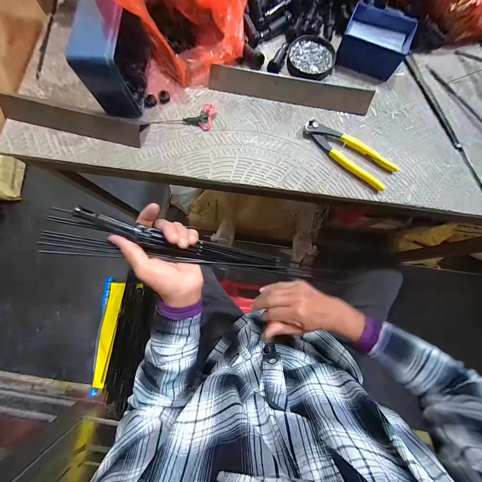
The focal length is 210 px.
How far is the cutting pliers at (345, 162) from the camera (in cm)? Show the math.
Edges: (303, 130), (385, 188)
Real size across the line of sight ≈ 16.8 cm
Size in pixels = √((385 − 303)² + (188 − 130)²) = 100 px
Distance from the camera = focal length × real size / size in pixels = 210 × 16.8 / 100 = 35.3 cm
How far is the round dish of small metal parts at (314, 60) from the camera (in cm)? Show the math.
Edges: (287, 57), (336, 57)
Real size across the line of sight ≈ 9.1 cm
Size in pixels = 336 − 287 = 49 px
Distance from the camera = focal length × real size / size in pixels = 210 × 9.1 / 49 = 39.0 cm
